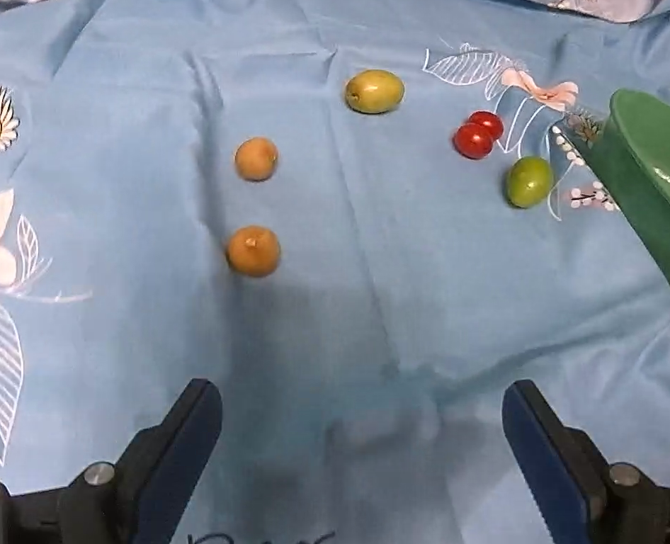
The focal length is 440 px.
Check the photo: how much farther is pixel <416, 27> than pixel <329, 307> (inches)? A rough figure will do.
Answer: Around 8 inches
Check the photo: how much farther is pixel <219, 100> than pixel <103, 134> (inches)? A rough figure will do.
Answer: Around 2 inches
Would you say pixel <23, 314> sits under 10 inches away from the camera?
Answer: Yes
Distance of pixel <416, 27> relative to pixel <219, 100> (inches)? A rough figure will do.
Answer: Around 11 inches
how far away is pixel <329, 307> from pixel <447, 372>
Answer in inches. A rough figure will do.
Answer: Around 3 inches
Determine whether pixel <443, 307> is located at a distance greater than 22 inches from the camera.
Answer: No
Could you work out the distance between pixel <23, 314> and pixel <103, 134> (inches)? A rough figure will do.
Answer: Around 5 inches
